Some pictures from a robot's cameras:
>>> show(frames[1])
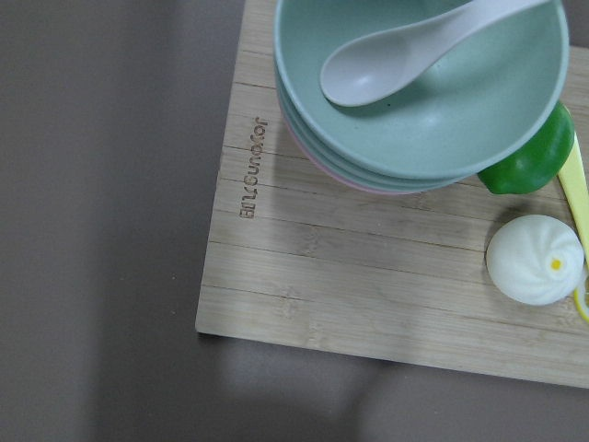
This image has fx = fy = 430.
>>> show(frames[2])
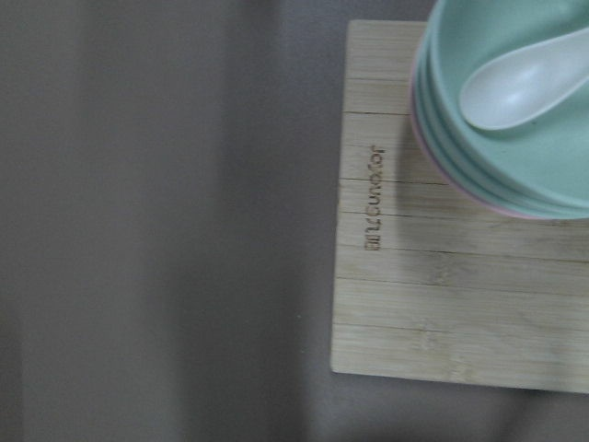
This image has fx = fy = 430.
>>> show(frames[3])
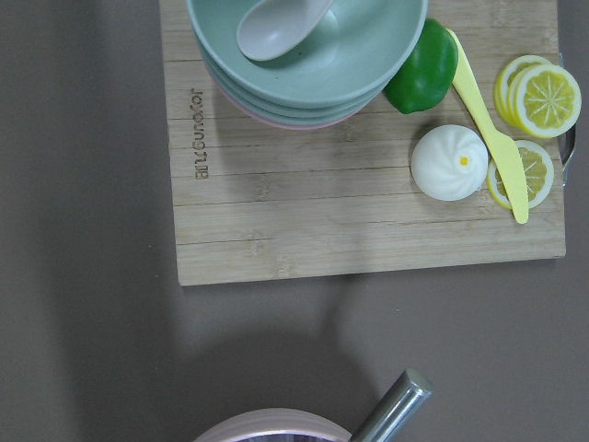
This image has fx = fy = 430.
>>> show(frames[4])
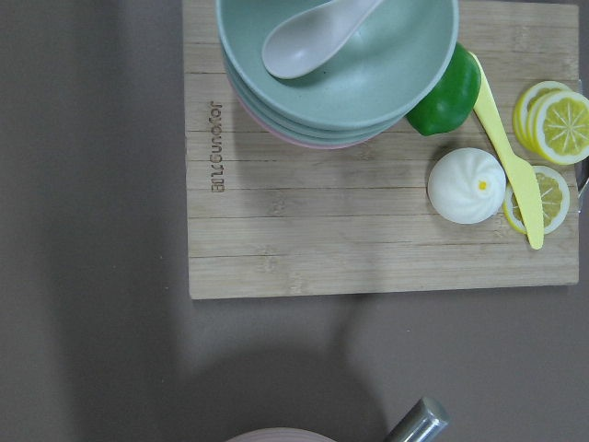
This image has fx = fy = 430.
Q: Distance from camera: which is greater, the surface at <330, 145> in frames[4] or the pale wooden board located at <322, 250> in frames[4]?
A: The pale wooden board located at <322, 250> in frames[4].
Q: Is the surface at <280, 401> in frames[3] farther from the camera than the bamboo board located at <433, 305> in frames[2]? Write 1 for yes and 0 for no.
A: 1
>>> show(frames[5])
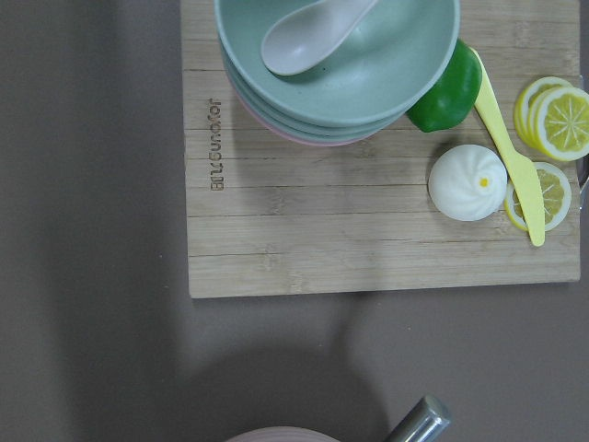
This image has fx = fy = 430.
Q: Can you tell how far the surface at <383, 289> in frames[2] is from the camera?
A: 28.6 cm.
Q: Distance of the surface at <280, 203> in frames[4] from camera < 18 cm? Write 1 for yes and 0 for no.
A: 0
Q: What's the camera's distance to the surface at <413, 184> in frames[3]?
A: 35.2 cm.
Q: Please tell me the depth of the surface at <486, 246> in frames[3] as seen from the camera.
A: 36.2 cm.
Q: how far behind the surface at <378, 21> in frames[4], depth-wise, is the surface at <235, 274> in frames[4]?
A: 5.5 cm.
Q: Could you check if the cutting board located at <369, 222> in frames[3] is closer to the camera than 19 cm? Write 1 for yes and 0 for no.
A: 0
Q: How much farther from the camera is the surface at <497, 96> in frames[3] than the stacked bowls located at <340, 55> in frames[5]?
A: 7.3 cm.
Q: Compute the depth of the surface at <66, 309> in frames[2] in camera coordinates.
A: 32.1 cm.
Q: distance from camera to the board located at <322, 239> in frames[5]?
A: 34.0 cm.
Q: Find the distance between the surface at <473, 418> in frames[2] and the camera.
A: 29.8 cm.
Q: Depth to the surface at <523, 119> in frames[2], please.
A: 21.2 cm.
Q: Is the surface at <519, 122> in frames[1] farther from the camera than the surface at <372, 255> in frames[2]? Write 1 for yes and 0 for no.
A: 0
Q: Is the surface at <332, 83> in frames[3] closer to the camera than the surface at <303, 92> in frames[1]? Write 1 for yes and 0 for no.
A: 0
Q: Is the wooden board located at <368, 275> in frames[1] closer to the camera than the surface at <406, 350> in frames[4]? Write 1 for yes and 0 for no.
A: 1
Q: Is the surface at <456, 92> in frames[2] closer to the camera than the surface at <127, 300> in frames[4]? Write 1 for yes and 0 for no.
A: 1
